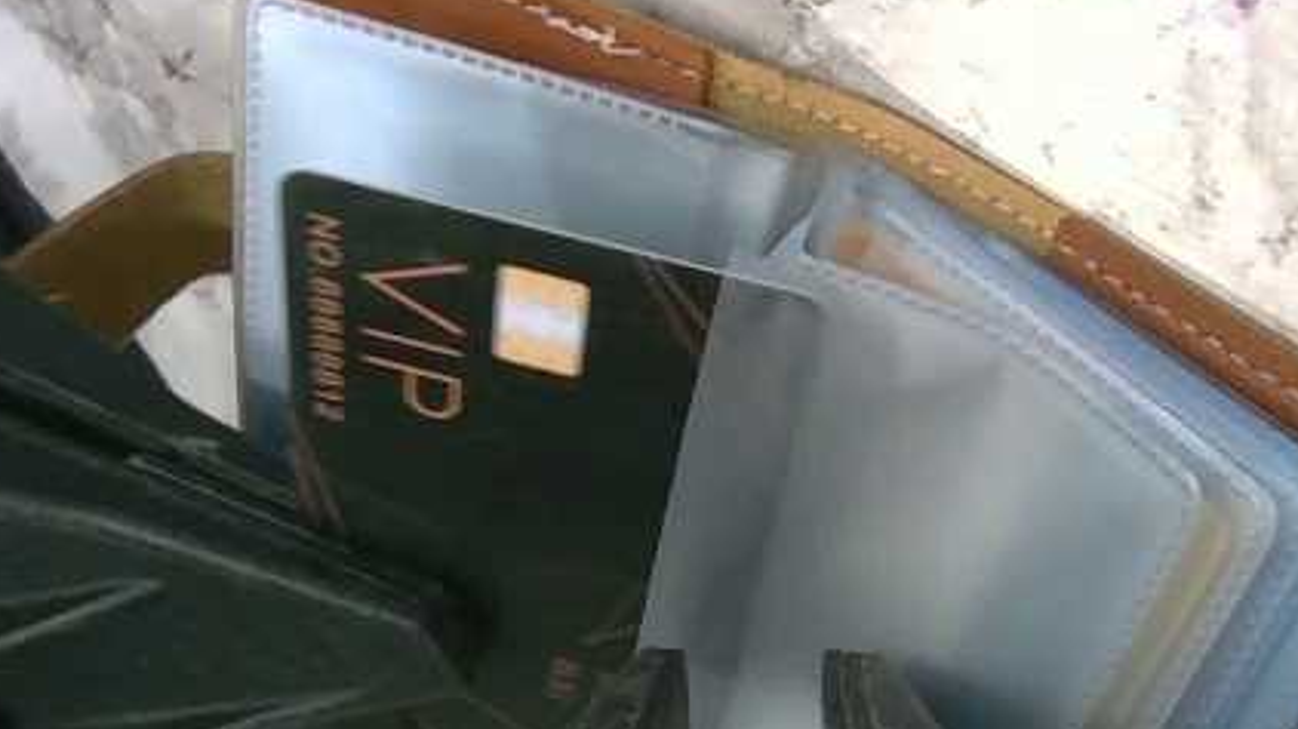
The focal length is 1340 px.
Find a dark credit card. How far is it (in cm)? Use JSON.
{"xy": [499, 339], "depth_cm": 13.8}
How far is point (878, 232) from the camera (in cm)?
13.4
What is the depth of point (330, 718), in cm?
16.3
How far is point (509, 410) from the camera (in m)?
0.143
